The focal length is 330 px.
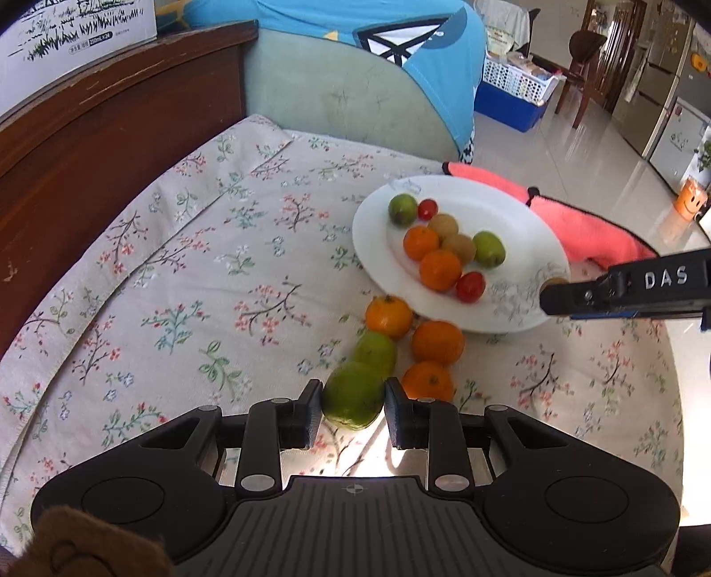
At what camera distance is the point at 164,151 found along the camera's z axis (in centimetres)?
28.4

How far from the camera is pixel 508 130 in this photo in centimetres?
143.4

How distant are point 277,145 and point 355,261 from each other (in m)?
0.229

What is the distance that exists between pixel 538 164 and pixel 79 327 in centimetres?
159.0

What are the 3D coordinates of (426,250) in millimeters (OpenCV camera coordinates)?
(56, -45, 259)

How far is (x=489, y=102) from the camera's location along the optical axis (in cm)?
143.6

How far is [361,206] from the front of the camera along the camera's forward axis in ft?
1.000

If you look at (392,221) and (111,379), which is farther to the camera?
(392,221)

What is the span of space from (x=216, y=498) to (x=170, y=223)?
29.8cm

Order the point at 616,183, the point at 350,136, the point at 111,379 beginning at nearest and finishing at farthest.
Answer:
the point at 111,379
the point at 350,136
the point at 616,183

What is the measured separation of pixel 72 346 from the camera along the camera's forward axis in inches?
7.39

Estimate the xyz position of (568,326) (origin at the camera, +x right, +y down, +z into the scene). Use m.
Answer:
(0.190, 0.018, 0.253)

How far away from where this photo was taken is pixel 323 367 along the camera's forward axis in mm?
214

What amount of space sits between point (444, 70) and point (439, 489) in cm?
41.9

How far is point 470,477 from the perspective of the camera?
62 mm

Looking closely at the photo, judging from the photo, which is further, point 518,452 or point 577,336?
point 577,336

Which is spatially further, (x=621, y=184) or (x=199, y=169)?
(x=621, y=184)

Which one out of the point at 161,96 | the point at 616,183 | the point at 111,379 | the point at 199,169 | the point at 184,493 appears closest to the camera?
the point at 184,493

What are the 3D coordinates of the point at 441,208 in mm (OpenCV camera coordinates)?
(87, -101, 323)

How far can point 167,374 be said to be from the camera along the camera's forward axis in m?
0.198

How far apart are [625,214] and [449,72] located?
55.05 inches

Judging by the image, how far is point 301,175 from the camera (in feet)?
1.190

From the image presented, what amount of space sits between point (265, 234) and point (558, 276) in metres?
0.267
